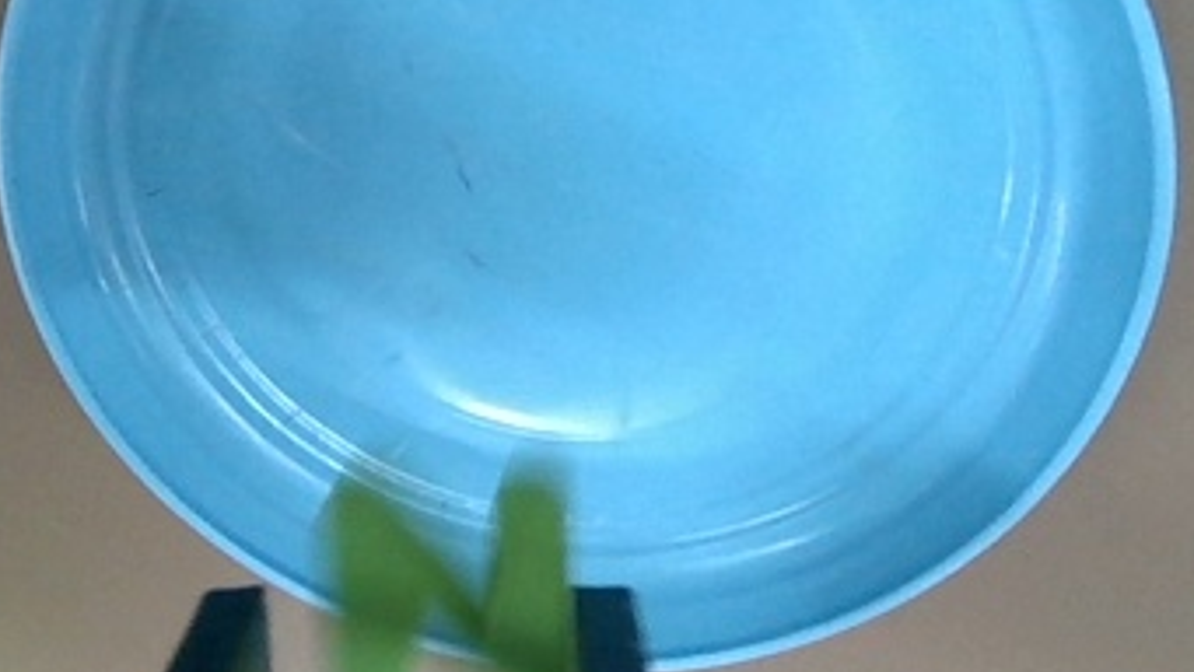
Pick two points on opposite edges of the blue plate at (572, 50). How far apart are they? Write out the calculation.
Actual span ≈ 19.1 cm
Opposite edges: (10, 21), (1169, 244)
Span in pixels = √((1169 − 10)² + (244 − 21)²) = 1180 px
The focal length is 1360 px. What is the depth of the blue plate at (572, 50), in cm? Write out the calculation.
Depth = focal length × actual span ÷ span in pixels = 1360 × 19.1 ÷ 1180 = 22.0 cm
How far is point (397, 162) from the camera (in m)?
0.25
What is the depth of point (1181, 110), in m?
0.23
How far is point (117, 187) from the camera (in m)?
0.25
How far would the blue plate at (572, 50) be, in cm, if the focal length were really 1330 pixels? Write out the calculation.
Depth = focal length × actual span ÷ span in pixels = 1330 × 19.1 ÷ 1180 = 21.5 cm
